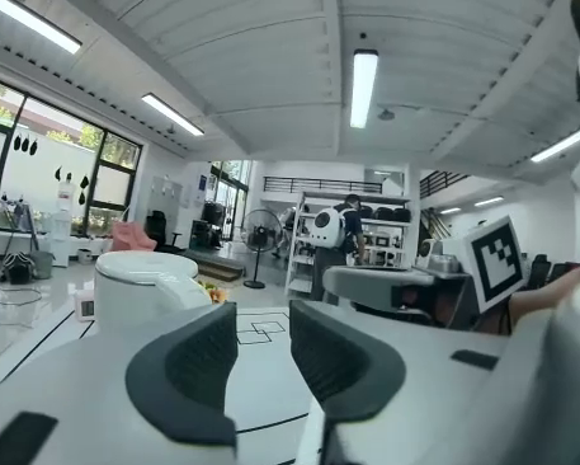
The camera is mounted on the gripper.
Camera distance of the point at [250, 281]? Round it. Reply in plain English. About 3.5 m.
Estimate the distance from the camera to the point at [227, 103]. Round it. Reply in plain English. About 2.4 m.
Which is the more faraway one, the point at [314, 69] or the point at [171, 132]? Reply in plain English. My answer is the point at [171, 132].
For this image, determine the depth of the point at [184, 170]. Round it. Reply in plain English. It's 4.3 m away.
How far does the point at [196, 214] lie from the point of view of this shot? Round it. Reply in plain English. I'd estimate 4.9 m.
How far away from the viewer does the point at [114, 85] sit? Round it. Reply in plain English. 1.6 m from the camera.
How far is the point at [314, 69] away from the point at [250, 281]? Round it. Reply in plain English. That's roughly 3.4 m.
